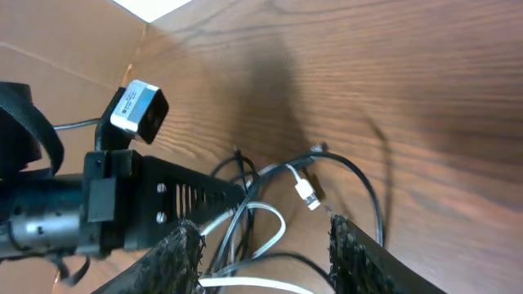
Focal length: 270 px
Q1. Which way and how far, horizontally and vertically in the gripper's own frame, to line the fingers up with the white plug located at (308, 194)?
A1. Right 4.6 cm and down 7.5 cm

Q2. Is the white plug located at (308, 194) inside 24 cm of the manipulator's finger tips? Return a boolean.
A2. True

